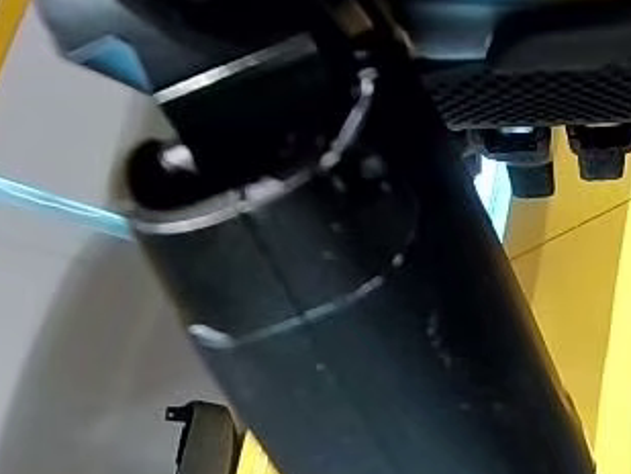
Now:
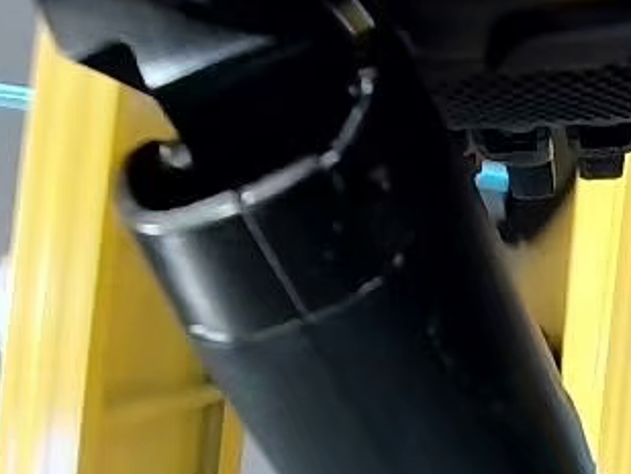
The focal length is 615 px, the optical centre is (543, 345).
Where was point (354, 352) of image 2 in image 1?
on the gripper
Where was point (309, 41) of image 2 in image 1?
on the gripper
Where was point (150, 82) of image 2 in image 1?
on the gripper
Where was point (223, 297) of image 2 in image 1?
on the gripper
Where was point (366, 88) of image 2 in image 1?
on the gripper
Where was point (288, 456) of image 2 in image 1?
on the gripper
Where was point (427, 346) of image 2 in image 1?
on the gripper
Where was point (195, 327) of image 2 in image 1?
on the gripper
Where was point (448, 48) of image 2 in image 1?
on the gripper
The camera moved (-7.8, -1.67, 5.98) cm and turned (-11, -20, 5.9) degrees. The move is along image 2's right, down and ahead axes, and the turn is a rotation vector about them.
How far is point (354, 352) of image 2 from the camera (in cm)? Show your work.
In image 1: it moves with the camera, so can't triangulate
Depth by eye ≈ 6.1 cm
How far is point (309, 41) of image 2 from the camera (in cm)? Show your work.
In image 1: it moves with the camera, so can't triangulate
Depth by eye ≈ 5.1 cm
